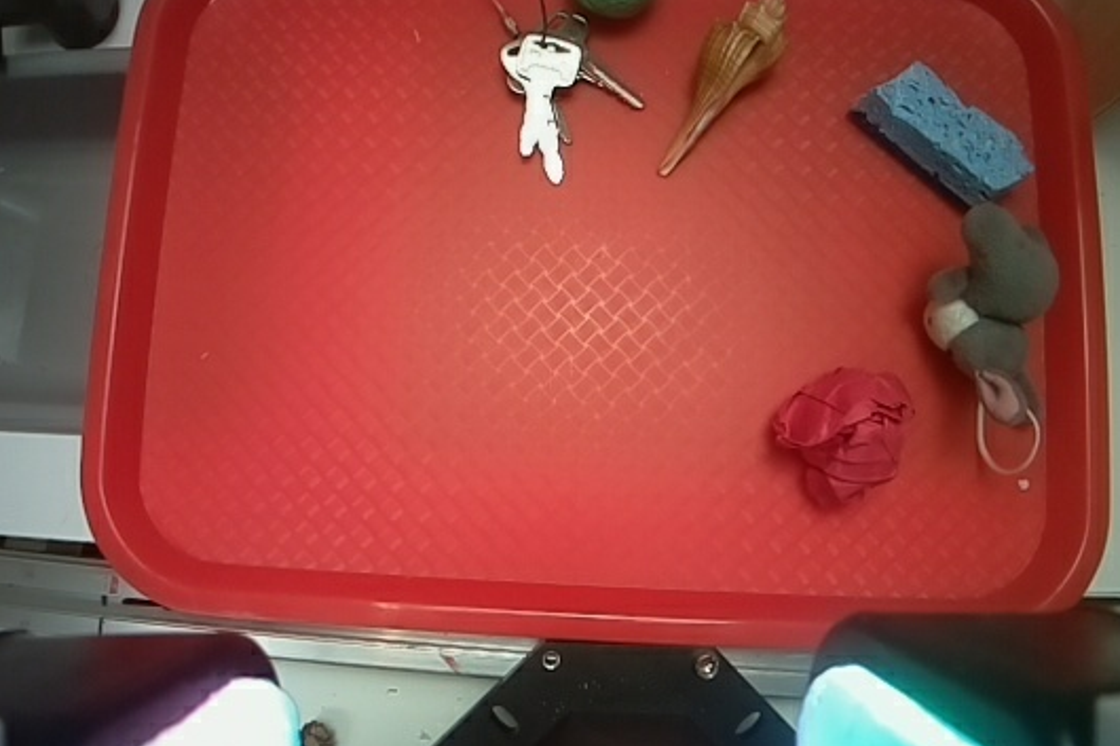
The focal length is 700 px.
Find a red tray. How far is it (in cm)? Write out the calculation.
Location: (176, 334)
Edges: (104, 258), (1099, 299)
Apparent span = √((1099 - 104)² + (299 - 258)²) = 996 px
Real span ≈ 40.6 cm
Distance from the camera = focal length · real span / apparent span = 700 · 40.6 / 996 = 28.5 cm
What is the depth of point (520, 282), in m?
0.287
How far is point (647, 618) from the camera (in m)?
0.259
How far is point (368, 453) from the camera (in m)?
0.283
